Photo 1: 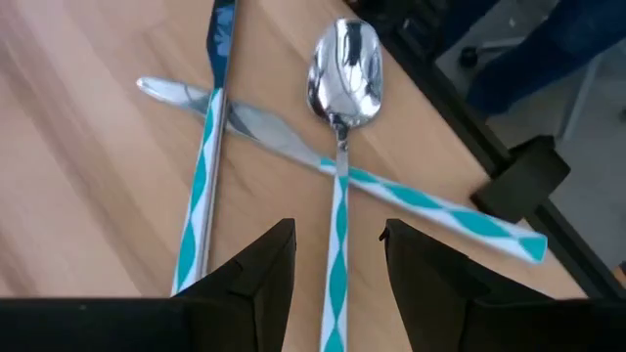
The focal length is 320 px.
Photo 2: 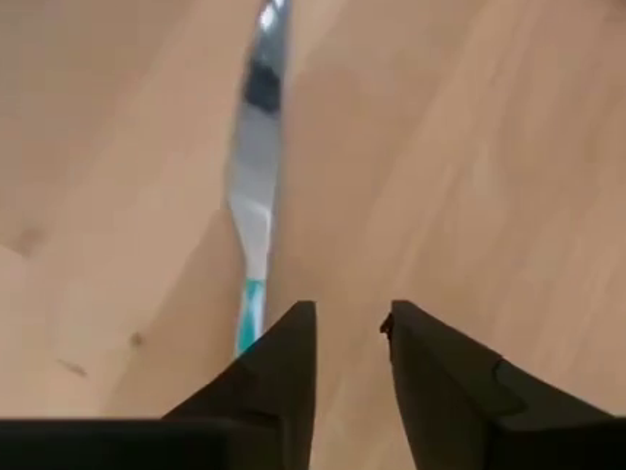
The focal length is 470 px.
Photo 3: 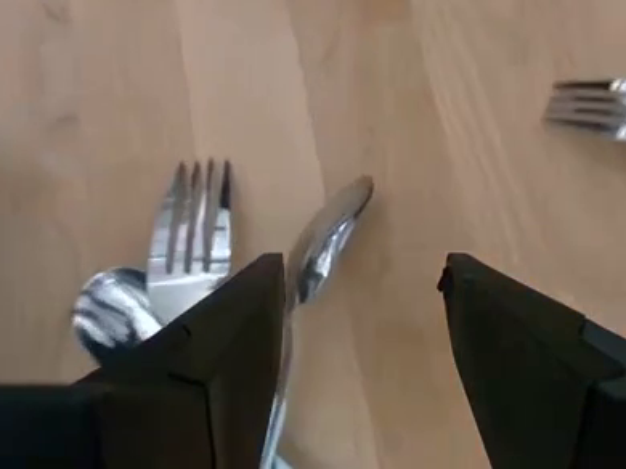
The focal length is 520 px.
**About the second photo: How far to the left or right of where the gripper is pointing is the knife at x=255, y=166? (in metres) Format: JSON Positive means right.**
{"right_m": -0.028}

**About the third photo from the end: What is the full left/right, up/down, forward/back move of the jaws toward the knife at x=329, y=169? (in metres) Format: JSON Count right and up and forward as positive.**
{"right_m": -0.003, "up_m": 0.003, "forward_m": 0.063}

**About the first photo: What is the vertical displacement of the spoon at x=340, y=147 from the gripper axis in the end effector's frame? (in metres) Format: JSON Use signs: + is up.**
{"up_m": 0.014}

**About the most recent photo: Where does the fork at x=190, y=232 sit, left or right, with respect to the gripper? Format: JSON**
{"answer": "left"}

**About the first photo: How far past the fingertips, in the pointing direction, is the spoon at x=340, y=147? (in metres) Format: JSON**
{"answer_m": 0.069}

